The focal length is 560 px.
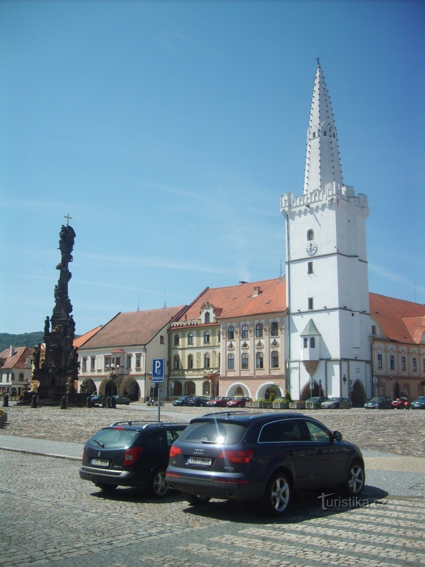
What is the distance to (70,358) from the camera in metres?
45.6

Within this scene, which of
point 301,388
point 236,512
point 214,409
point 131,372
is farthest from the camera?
point 131,372

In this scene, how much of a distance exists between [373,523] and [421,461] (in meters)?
8.18

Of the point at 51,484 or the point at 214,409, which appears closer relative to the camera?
the point at 51,484

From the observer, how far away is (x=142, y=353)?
74.7 meters

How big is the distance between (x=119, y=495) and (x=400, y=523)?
5.59m

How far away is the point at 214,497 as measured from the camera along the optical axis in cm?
908

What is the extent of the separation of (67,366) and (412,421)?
2980 centimetres

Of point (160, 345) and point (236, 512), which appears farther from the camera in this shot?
point (160, 345)

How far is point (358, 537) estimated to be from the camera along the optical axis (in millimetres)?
8008

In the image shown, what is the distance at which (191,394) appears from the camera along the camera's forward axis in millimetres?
73500

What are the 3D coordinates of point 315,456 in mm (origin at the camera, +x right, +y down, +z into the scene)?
(1835, 3096, 10062)

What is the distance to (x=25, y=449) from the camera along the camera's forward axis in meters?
19.5

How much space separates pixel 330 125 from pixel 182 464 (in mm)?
60458

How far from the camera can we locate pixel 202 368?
7262 centimetres

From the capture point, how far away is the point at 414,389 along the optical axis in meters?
67.3

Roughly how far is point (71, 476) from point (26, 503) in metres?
3.68

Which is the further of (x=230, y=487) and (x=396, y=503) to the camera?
(x=396, y=503)

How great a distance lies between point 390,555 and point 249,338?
58.6 metres

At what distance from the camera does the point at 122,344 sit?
7762 cm

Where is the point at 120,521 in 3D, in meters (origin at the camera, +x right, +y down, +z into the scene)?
(-1.47, 3.80, 8.99)

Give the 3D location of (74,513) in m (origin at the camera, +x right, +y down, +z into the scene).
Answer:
(-2.34, 3.91, 9.57)

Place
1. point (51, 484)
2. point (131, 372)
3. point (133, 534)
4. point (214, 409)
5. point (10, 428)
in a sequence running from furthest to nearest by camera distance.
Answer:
point (131, 372), point (214, 409), point (10, 428), point (51, 484), point (133, 534)
